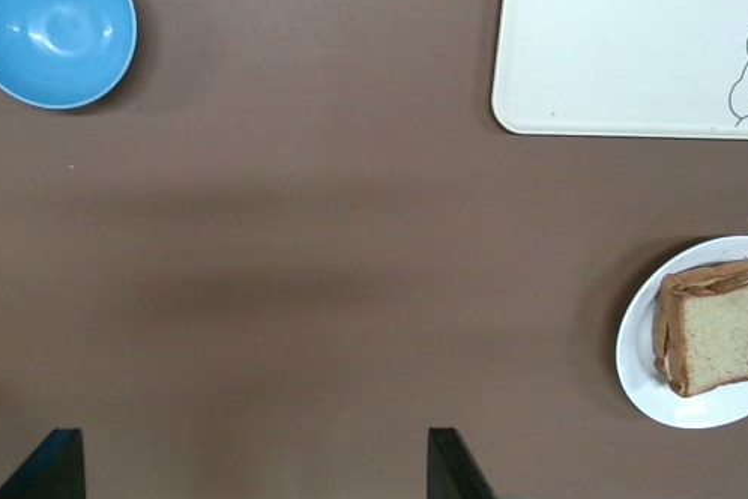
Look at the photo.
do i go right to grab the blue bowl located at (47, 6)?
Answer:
no
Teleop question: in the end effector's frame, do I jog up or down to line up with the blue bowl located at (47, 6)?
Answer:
up
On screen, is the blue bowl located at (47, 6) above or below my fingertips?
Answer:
above
